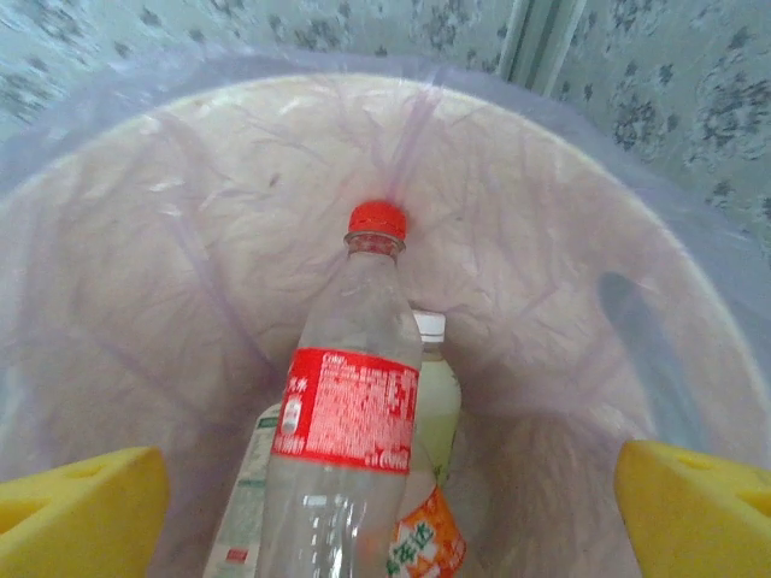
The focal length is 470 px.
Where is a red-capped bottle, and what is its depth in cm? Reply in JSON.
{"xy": [339, 466], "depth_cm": 18.3}
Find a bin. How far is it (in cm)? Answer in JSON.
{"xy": [177, 201], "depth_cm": 21.8}
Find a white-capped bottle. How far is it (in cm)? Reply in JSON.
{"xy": [437, 412], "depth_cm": 29.8}
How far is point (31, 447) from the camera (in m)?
0.182
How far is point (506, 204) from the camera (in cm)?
21.7
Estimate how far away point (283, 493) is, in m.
0.189
